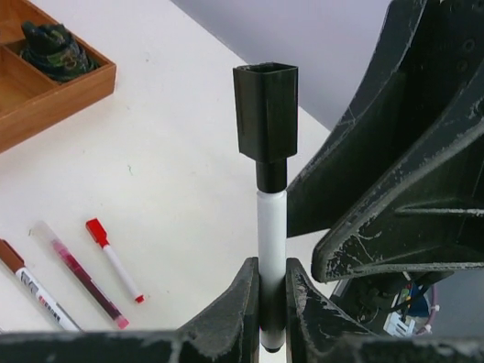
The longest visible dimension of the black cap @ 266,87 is 3 centimeters.
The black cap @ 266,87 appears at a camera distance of 8 centimeters.
